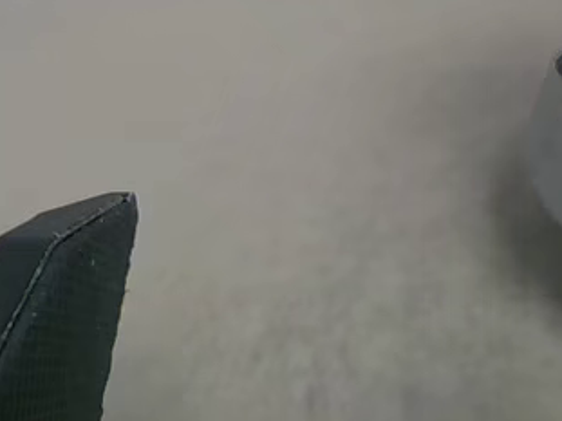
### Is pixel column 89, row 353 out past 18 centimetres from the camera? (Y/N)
N

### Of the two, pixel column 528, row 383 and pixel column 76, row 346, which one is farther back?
Pixel column 528, row 383

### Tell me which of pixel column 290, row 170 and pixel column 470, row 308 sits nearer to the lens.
Pixel column 470, row 308

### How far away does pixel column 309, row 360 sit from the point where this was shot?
16.6 centimetres

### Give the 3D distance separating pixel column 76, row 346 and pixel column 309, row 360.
9.3 centimetres

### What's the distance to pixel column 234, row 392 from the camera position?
16.1 centimetres

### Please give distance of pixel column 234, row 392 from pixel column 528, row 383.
6.4 centimetres

